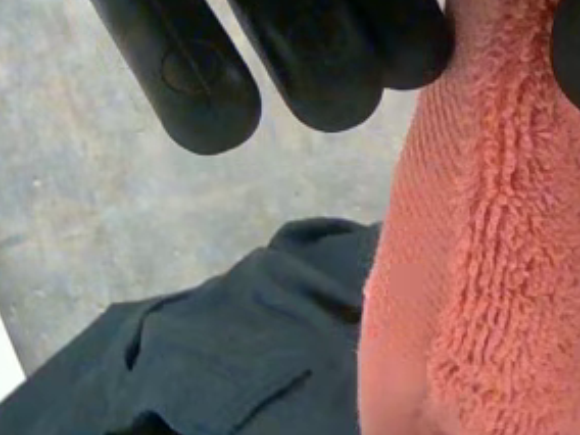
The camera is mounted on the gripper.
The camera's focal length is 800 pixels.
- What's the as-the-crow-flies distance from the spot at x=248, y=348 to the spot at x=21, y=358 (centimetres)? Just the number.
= 38.3
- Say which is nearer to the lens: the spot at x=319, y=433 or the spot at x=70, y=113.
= spot at x=319, y=433
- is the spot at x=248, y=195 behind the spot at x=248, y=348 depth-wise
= yes
